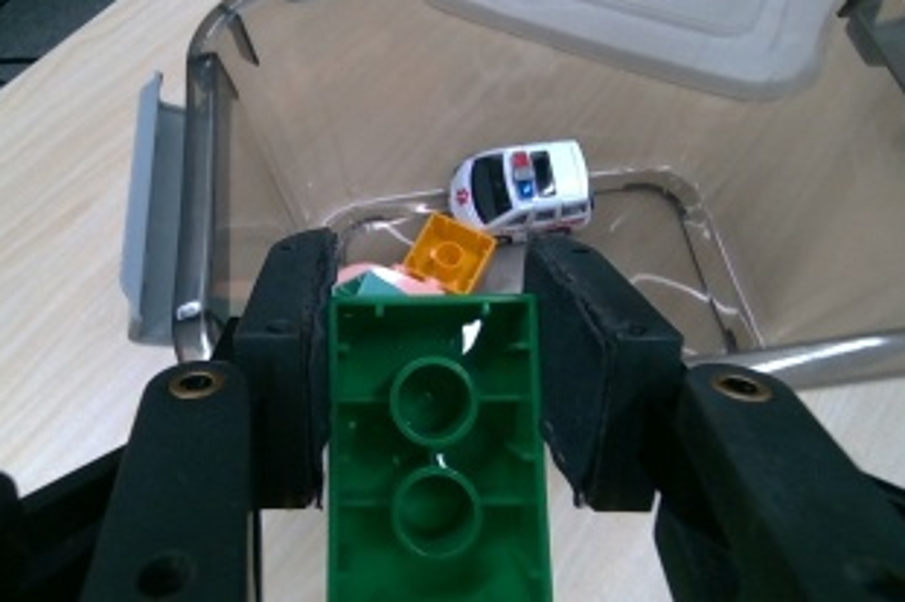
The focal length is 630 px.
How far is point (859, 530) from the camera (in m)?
0.05
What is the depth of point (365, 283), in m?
0.26
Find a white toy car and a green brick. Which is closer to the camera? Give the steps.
White toy car: at (519, 190), depth ≈ 27.4 cm
Green brick: at (437, 481), depth ≈ 8.3 cm
Depths: 8.3 < 27.4
Closer: green brick
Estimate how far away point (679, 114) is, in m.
0.34
